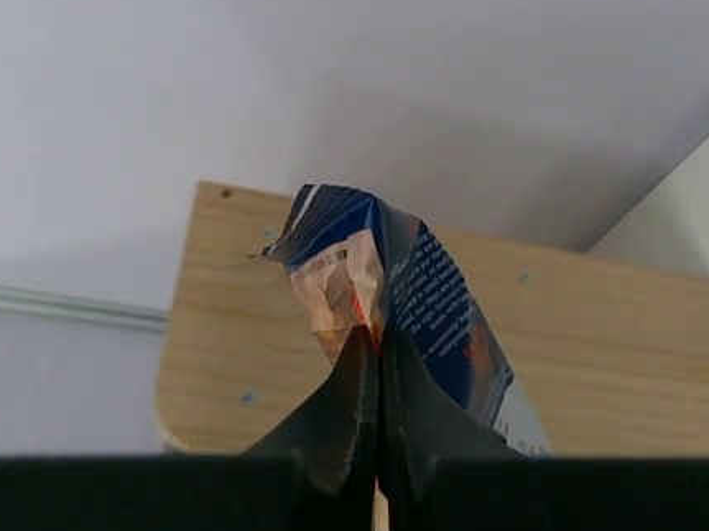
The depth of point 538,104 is 628 mm.
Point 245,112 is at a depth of 656 mm.
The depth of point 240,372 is 436 mm.
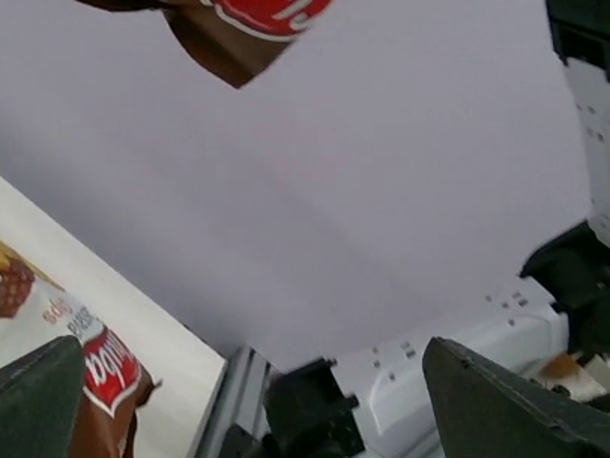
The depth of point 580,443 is 85 mm.
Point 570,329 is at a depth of 501 mm.
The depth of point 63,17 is 735 mm.
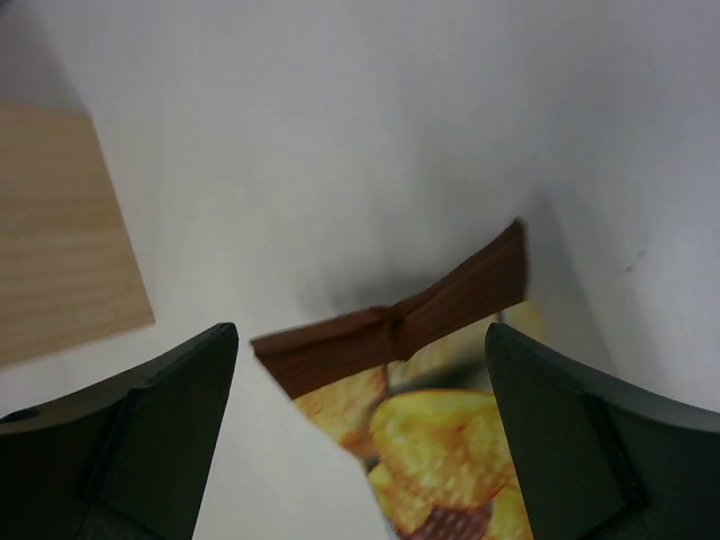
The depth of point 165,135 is 368 mm.
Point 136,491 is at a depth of 85 mm.
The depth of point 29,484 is 59 mm.
